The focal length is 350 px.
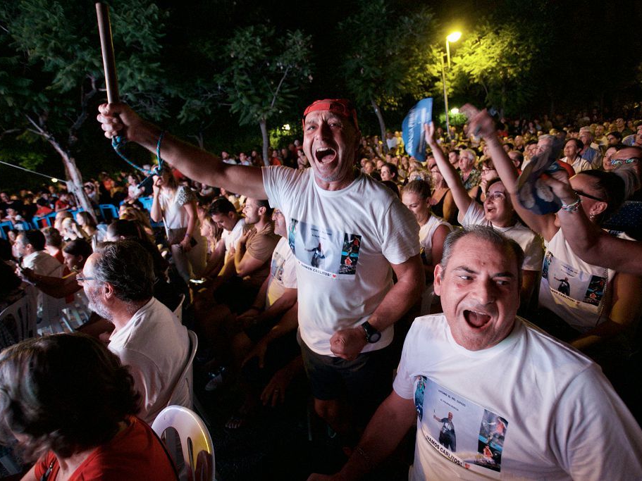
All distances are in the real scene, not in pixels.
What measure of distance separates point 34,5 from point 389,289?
1085 centimetres

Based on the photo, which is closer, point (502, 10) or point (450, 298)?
point (450, 298)

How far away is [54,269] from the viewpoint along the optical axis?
14.1ft

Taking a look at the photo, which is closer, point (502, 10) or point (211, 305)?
point (211, 305)

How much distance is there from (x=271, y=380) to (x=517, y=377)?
2331mm

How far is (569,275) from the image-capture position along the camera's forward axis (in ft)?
8.50

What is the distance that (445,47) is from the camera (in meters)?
19.6

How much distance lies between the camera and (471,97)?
33.8 m

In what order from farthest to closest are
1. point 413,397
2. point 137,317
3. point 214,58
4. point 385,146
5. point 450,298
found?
point 385,146
point 214,58
point 137,317
point 413,397
point 450,298

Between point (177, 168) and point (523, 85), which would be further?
point (523, 85)

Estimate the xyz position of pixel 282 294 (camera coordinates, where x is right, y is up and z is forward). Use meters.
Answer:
(-0.39, -0.55, 3.52)

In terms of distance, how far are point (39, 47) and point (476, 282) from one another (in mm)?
11234

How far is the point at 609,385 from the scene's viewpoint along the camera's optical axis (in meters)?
1.15

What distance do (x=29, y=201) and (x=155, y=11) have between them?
9.77 m

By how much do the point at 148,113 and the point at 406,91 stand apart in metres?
12.2

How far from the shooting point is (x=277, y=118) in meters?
17.7

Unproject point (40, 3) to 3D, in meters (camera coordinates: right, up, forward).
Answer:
(-6.49, 5.47, 8.04)

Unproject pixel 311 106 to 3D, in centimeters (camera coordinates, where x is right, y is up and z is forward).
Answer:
(-5, 78, 203)

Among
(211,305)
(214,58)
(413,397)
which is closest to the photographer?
(413,397)

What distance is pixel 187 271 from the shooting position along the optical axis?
5496 millimetres

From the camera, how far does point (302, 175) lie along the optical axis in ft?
7.04

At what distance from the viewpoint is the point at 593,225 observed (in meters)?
1.92

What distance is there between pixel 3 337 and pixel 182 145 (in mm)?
2440
